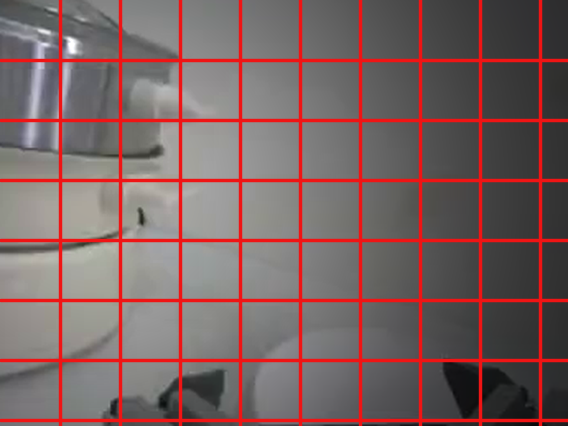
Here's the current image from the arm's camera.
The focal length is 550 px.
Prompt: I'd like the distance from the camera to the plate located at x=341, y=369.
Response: ~456 mm

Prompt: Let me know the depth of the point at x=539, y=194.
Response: ~675 mm

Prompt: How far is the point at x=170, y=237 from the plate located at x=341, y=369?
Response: ~358 mm

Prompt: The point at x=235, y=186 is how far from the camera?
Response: ~737 mm

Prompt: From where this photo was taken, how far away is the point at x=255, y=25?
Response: ~707 mm

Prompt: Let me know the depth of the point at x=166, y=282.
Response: ~583 mm

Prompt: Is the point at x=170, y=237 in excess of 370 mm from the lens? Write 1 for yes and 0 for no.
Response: 1

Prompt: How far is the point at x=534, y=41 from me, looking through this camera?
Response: ~654 mm

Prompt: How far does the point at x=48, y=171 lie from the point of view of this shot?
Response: ~314 mm

